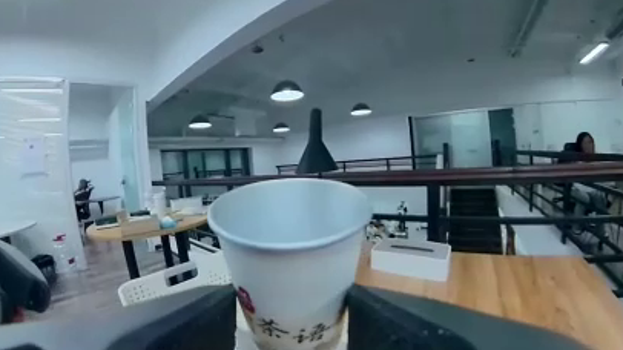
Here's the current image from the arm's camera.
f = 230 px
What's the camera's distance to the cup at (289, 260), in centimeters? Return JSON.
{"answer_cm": 6.0}

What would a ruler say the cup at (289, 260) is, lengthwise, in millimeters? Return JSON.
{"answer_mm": 70}

